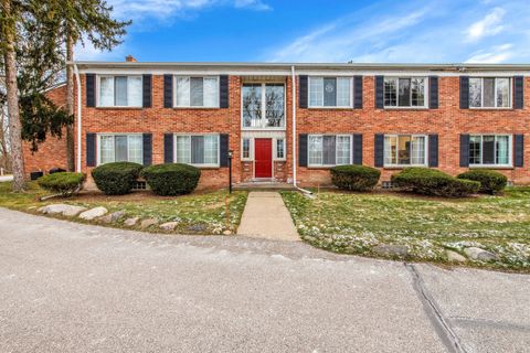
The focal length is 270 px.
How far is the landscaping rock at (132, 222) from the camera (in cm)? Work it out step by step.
Edges: (123, 222), (138, 220)
Physical span ≈ 36.2 cm
Apparent span = √((138 − 123)² + (222 − 220)²) = 15 px
Depth = focal length × physical span / apparent span = 270 × 36.2 / 15 = 651.6 cm
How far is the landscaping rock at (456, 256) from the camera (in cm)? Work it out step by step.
Edges: (446, 254), (466, 260)
Physical span ≈ 34.0 cm
Apparent span = √((466 − 446)² + (260 − 254)²) = 21 px
Depth = focal length × physical span / apparent span = 270 × 34.0 / 21 = 437.1 cm
